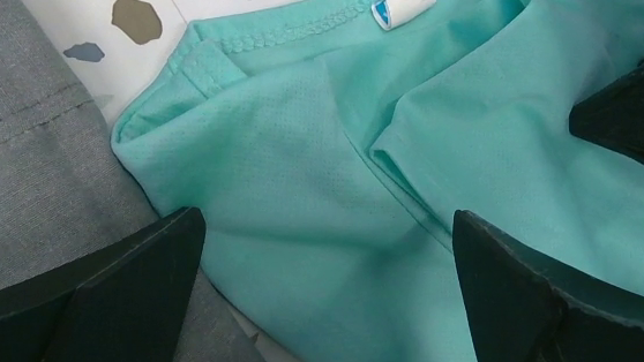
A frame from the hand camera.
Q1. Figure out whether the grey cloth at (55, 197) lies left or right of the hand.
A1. Left.

